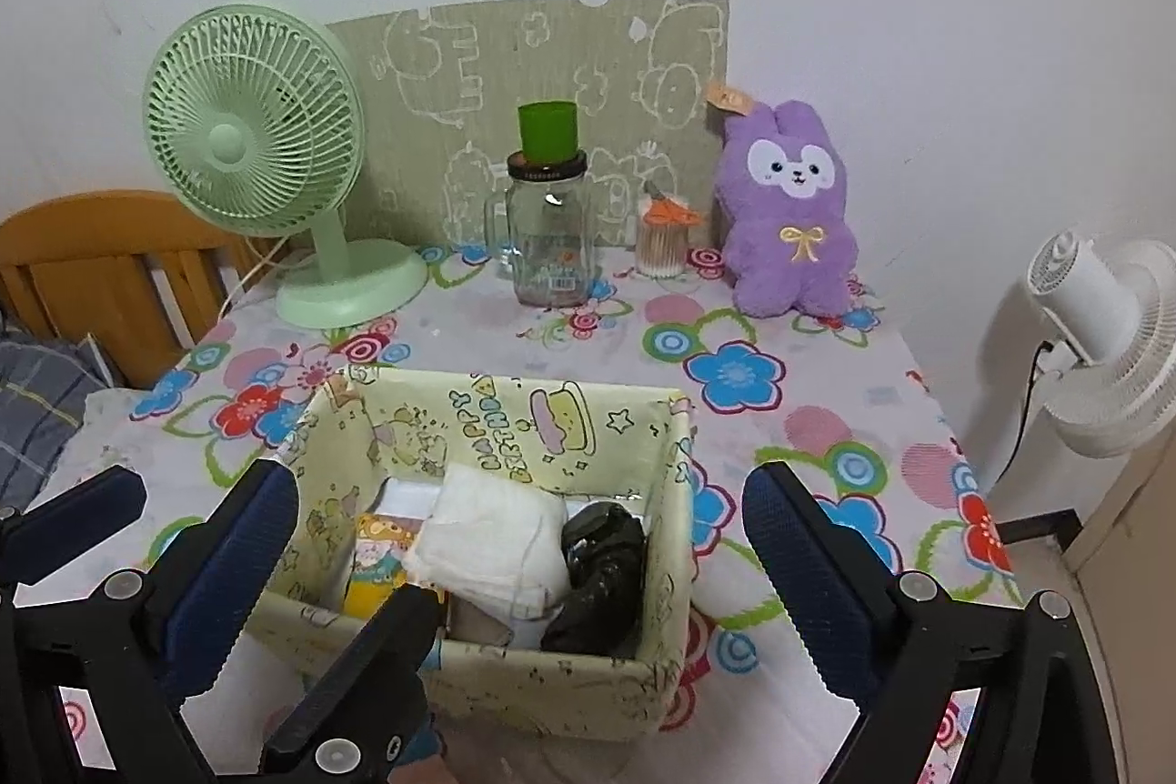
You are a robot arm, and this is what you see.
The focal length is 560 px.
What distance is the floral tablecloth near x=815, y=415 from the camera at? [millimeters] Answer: About 375 mm.
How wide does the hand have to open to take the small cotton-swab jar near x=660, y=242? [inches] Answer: About 2 in.
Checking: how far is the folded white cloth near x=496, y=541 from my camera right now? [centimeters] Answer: About 26 cm.
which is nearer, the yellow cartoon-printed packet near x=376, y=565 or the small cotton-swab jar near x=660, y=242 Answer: The yellow cartoon-printed packet.
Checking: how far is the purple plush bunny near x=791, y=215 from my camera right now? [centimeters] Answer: About 46 cm.
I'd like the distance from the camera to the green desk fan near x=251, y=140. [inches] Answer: About 16 in.
